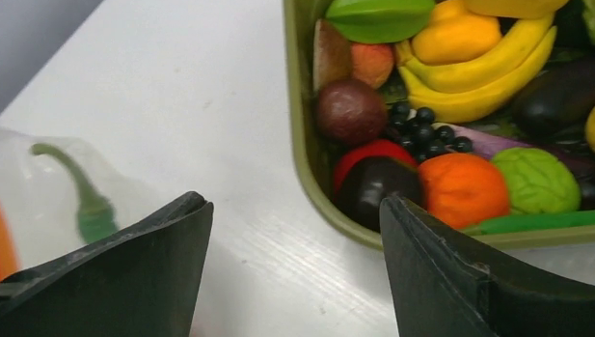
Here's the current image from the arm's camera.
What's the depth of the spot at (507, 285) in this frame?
Depth: 6.9 cm.

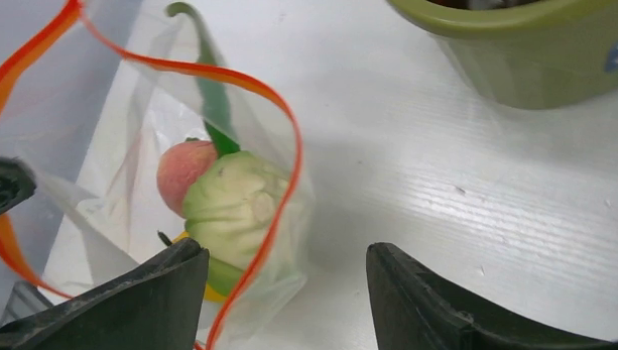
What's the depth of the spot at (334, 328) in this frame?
Depth: 36.4 cm.

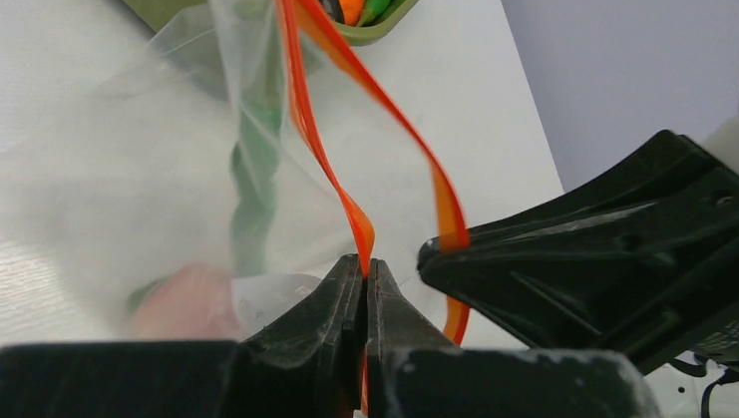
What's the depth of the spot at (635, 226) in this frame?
Depth: 16.0 cm.

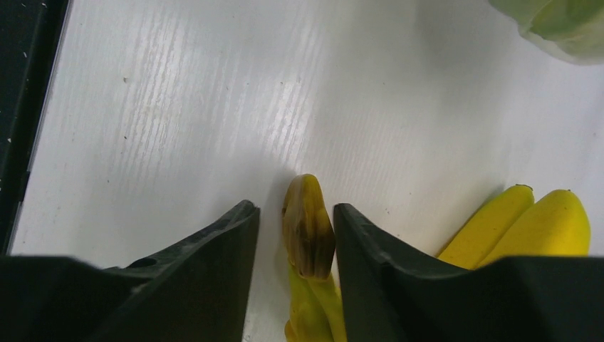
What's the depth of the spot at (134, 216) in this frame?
Depth: 16.3 cm.

